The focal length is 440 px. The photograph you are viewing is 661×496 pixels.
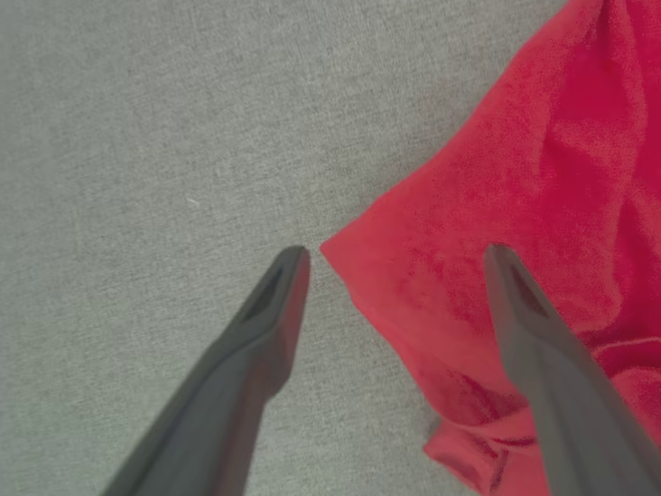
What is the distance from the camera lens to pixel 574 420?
6.1 cm

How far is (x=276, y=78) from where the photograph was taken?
0.206 meters

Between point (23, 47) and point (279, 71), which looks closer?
point (279, 71)

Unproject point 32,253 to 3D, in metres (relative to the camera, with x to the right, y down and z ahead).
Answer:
(-0.146, 0.002, 0.245)

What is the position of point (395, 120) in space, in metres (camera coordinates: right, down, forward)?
(0.028, -0.056, 0.188)

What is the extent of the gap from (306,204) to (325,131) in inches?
1.32

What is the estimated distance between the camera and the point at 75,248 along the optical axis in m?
0.235

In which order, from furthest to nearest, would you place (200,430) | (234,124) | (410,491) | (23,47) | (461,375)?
(23,47) → (234,124) → (410,491) → (461,375) → (200,430)

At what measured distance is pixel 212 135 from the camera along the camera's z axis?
0.213 meters

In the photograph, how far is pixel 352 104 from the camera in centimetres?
19.4

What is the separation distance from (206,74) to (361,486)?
7.84 inches

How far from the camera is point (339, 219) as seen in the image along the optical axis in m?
0.193

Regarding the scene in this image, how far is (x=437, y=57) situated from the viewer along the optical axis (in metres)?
0.184

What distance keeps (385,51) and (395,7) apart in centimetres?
2.2

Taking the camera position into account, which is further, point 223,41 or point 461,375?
point 223,41

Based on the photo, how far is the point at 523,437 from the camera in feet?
0.491

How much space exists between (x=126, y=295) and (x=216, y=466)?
0.176 meters
